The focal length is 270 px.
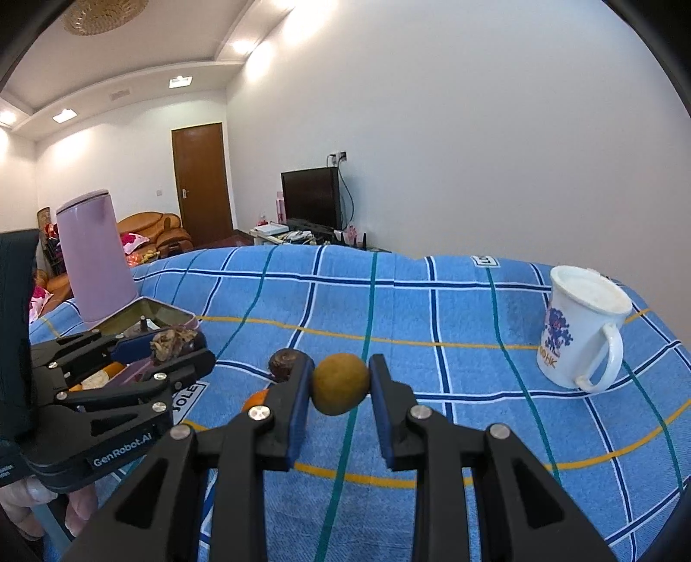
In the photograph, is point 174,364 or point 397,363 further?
point 397,363

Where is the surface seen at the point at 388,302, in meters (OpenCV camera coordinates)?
(0.060, 0.008, 0.313)

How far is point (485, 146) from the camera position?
3.017 feet

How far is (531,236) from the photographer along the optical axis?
899 millimetres

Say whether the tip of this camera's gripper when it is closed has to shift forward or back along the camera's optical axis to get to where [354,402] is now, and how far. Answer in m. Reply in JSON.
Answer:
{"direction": "back", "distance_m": 0.023}

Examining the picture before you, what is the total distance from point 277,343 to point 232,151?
14.165ft

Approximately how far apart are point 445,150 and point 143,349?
4.548ft

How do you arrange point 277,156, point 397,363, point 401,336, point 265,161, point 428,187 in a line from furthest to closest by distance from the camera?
1. point 265,161
2. point 277,156
3. point 428,187
4. point 401,336
5. point 397,363

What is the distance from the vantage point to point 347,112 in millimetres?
1497

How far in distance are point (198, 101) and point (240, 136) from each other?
1.354m

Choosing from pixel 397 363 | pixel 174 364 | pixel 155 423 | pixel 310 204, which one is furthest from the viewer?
pixel 310 204

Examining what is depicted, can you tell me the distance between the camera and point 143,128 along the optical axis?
2.700m

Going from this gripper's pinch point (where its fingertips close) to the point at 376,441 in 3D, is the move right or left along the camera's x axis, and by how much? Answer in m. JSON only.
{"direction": "right", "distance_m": 0.027}

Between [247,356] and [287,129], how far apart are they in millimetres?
2532

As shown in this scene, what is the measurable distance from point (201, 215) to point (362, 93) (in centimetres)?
352.1

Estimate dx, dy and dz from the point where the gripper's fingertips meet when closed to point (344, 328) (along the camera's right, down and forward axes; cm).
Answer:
(0.7, 0.1, 17.0)

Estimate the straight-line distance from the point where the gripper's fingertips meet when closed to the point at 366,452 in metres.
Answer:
0.081

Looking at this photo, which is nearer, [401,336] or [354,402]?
[354,402]

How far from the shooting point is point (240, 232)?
4.213 meters

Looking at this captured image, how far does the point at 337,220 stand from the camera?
5.799 feet

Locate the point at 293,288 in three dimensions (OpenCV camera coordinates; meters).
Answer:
(-0.059, -0.010, 0.348)

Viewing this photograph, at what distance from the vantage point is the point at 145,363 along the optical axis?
194 millimetres

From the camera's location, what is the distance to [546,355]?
19.6 centimetres

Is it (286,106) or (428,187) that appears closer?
(428,187)

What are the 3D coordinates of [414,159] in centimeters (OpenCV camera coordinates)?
(41.8, -74.1, 125.7)

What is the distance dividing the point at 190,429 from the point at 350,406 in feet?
0.218

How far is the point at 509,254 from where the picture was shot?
101.5 cm
